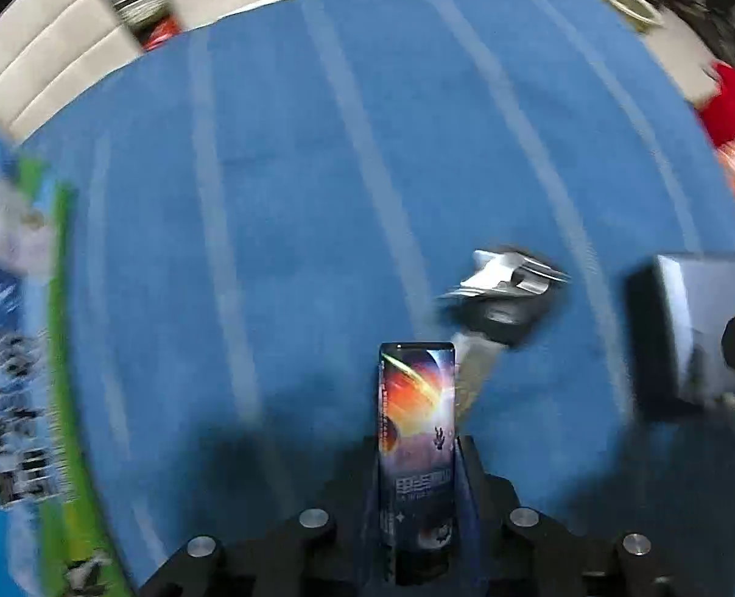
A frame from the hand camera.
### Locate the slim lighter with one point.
416,422

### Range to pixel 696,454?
approximately 4.1 inches

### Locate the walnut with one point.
I don't see the walnut anywhere in the frame.

